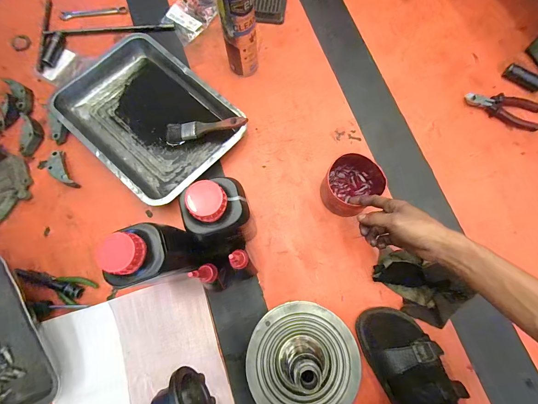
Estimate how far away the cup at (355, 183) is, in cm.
49.7
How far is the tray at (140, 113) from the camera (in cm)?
55.2
